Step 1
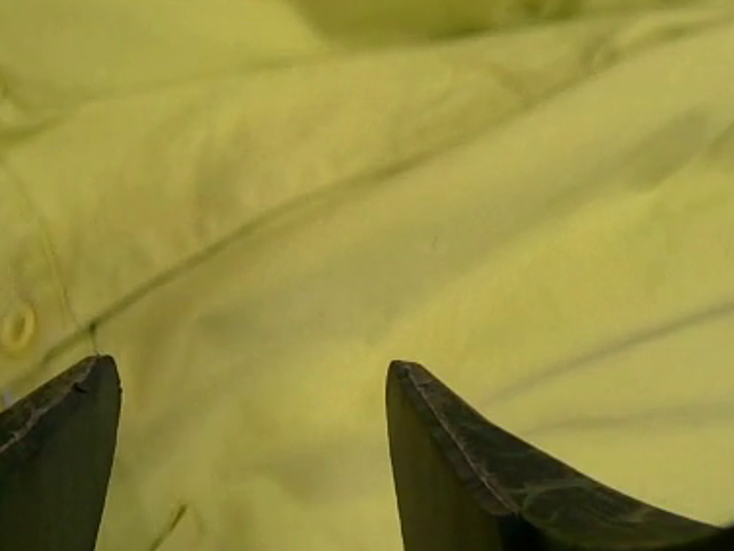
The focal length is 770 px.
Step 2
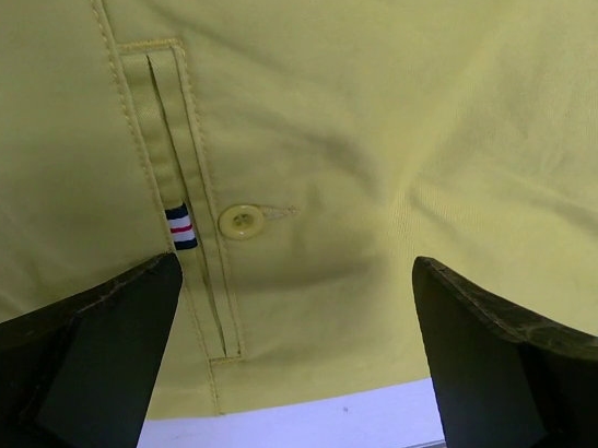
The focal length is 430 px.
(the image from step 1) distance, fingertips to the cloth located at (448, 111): 0.126 metres
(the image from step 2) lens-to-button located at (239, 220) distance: 0.151 metres
